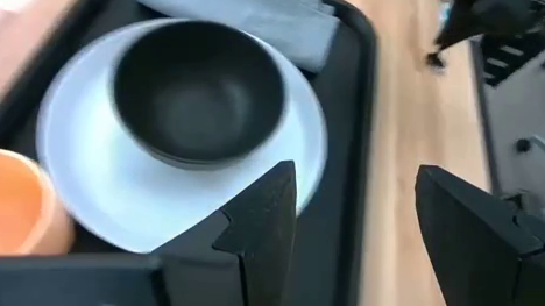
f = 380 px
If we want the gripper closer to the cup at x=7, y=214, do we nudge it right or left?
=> Left.
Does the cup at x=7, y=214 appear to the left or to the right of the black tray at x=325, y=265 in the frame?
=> Left.
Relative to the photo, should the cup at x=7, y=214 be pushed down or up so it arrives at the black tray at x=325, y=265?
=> Down.
